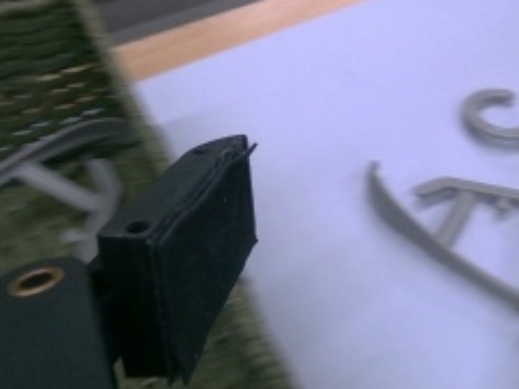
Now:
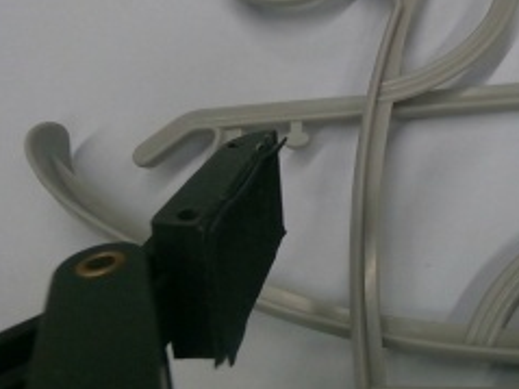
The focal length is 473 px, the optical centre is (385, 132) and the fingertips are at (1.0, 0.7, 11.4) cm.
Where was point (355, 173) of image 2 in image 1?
out of view
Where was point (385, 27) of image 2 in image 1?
out of view
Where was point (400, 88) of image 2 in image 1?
out of view
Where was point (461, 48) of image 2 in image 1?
out of view
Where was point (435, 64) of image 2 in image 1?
out of view
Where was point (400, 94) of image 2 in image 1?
out of view
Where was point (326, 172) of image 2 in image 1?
[515, 230]
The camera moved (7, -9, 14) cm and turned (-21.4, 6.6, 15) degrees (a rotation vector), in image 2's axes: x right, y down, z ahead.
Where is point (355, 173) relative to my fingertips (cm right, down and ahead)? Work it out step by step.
Same point in image 1: out of view, so can't triangulate
Depth by eye ≈ 16.5 cm
Right of the camera = (x - centre x) * depth / focal length = (355 - 385) * 16.5 / 473 = -1.0 cm
Down from the camera = (y - centre y) * depth / focal length = (173 - 132) * 16.5 / 473 = 1.4 cm
From the fingertips = (right, down, depth) - fingertips = (-1.0, 1.4, 16.5) - (1.0, 0.7, 11.4) = (-2.0, 0.7, 5.1) cm
Between the fingers? no
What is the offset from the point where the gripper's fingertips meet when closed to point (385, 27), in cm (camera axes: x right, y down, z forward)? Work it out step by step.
Same point in image 1: out of view, so can't triangulate
Depth by eye ≈ 20.7 cm
Right of the camera = (x - centre x) * depth / focal length = (385 - 385) * 20.7 / 473 = 0.0 cm
Down from the camera = (y - centre y) * depth / focal length = (27 - 132) * 20.7 / 473 = -4.6 cm
From the fingertips = (right, down, depth) - fingertips = (0.0, -4.6, 20.7) - (1.0, 0.7, 11.4) = (-1.0, -5.3, 9.3) cm
Between the fingers? no
